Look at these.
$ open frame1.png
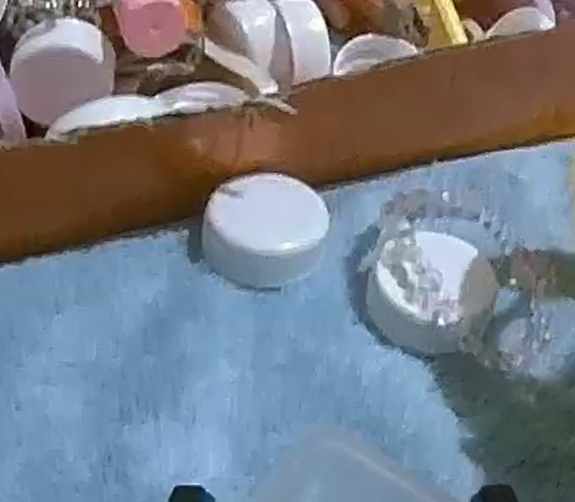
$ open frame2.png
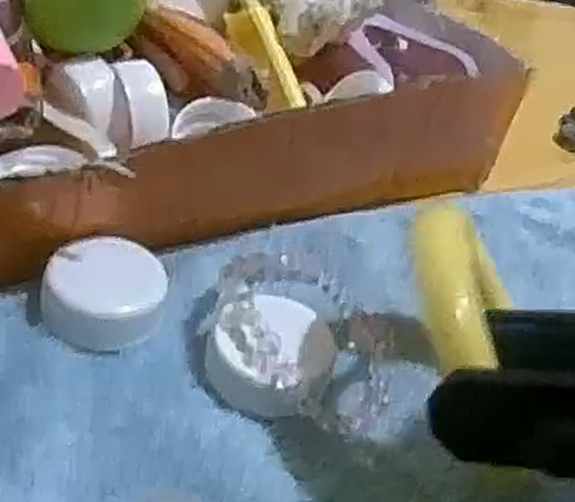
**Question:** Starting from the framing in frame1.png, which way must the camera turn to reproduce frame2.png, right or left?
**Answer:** right

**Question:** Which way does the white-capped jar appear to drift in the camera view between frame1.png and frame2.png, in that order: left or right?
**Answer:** left

